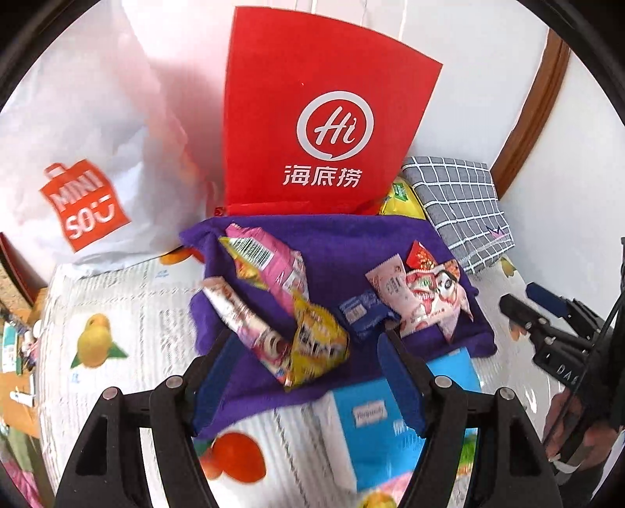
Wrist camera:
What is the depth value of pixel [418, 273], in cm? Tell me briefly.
From the lens, pixel [418, 273] is about 27.7 cm away.
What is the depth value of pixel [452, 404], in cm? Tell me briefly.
From the lens, pixel [452, 404] is about 5.9 cm away.
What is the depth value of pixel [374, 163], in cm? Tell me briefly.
From the lens, pixel [374, 163] is about 26.4 cm away.
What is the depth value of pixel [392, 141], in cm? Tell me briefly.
From the lens, pixel [392, 141] is about 24.4 cm away.
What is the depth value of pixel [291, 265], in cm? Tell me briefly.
From the lens, pixel [291, 265] is about 21.8 cm away.
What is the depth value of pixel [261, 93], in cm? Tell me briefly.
From the lens, pixel [261, 93] is about 16.6 cm away.
